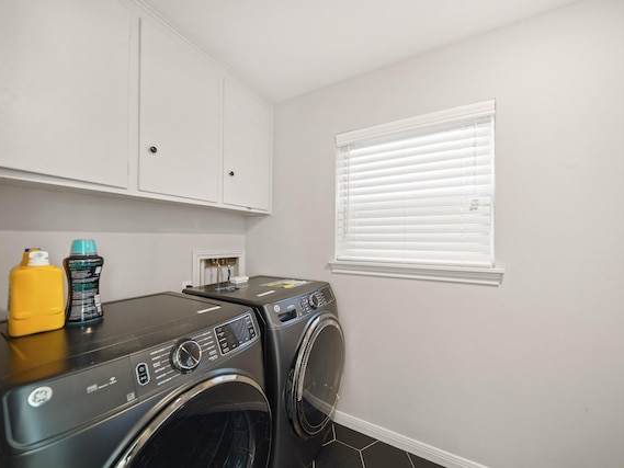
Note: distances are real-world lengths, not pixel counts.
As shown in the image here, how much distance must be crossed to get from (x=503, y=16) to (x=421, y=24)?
0.38 metres

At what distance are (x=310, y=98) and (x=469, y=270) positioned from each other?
1531 millimetres

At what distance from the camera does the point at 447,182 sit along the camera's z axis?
145 cm

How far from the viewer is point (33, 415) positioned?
1.55 feet

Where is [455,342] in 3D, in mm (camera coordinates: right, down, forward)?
(777, 592, 1416)

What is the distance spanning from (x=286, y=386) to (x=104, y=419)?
0.69 meters

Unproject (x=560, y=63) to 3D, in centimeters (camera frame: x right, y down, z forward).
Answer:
(114, -79, 121)

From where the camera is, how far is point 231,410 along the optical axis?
825 millimetres

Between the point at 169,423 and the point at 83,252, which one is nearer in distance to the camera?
the point at 169,423

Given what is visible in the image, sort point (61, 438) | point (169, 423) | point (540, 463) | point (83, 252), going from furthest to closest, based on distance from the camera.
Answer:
point (540, 463)
point (83, 252)
point (169, 423)
point (61, 438)

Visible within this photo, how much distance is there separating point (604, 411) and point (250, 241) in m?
2.15

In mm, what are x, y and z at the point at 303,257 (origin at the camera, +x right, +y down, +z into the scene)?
(-72, 171, 1878)

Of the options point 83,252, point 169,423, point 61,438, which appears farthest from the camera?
point 83,252

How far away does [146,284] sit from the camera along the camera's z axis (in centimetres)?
142

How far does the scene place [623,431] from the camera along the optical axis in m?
1.12

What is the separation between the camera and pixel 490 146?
136 cm

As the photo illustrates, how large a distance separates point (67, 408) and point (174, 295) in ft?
2.75

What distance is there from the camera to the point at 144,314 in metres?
1.00

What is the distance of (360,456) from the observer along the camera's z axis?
57.8 inches

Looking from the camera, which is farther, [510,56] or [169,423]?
[510,56]

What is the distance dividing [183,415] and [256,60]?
176cm

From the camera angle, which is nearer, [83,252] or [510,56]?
[83,252]

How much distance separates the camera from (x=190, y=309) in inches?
41.2
